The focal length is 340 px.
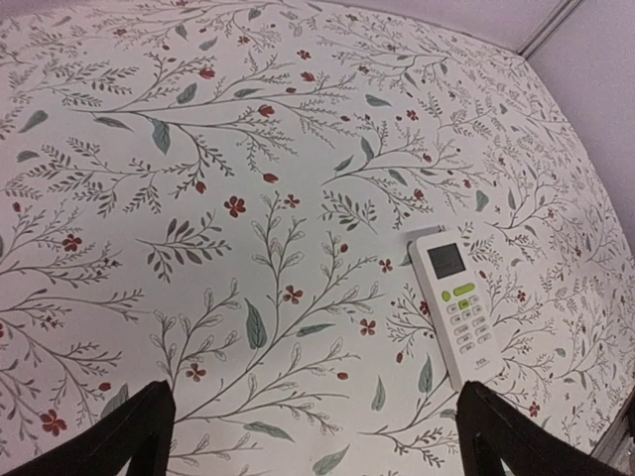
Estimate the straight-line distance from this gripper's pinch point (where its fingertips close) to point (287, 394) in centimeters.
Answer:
13.2

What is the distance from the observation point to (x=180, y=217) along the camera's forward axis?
23.5 centimetres

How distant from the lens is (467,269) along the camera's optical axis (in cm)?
28.1

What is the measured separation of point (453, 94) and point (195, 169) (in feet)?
1.179

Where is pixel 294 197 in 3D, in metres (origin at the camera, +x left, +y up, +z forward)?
(0.016, 0.028, 0.272)

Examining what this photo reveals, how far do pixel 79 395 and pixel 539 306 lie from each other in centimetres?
43.2

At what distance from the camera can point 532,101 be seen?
521 mm

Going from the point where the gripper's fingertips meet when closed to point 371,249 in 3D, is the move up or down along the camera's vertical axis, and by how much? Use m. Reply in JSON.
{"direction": "up", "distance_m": 0.039}

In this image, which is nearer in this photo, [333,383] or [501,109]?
[333,383]

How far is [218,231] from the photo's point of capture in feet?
0.789

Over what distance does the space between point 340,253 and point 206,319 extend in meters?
0.114

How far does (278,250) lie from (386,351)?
0.370 ft

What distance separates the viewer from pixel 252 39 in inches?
13.26

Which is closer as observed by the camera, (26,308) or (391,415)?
(26,308)

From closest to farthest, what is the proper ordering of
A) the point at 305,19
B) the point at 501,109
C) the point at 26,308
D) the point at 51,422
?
1. the point at 51,422
2. the point at 26,308
3. the point at 305,19
4. the point at 501,109

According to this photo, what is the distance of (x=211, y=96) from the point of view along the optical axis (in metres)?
0.288

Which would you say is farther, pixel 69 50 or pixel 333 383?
pixel 69 50

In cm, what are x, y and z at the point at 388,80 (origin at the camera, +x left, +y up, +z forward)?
(-9.0, 18.5, 37.8)

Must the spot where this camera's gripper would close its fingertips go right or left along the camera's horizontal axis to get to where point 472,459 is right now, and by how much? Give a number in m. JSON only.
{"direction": "right", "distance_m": 0.047}

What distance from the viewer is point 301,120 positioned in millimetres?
307

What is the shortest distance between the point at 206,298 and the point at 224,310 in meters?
0.015

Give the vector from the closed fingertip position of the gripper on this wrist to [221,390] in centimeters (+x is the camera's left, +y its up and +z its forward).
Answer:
(6.1, -5.0, 10.6)

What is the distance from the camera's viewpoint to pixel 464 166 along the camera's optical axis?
0.361 meters

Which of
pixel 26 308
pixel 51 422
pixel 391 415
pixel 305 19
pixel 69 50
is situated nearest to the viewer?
pixel 51 422

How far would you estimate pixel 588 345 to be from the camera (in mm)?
326

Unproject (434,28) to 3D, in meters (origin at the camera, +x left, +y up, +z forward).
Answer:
(-0.212, 0.362, 0.500)

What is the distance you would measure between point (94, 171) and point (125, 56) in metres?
0.144
